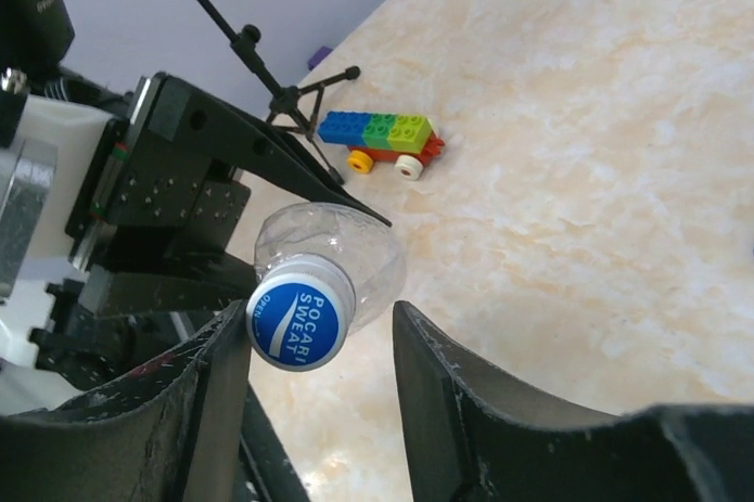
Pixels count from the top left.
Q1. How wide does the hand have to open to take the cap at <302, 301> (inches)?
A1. 1.1

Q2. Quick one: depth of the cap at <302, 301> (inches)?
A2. 5.0

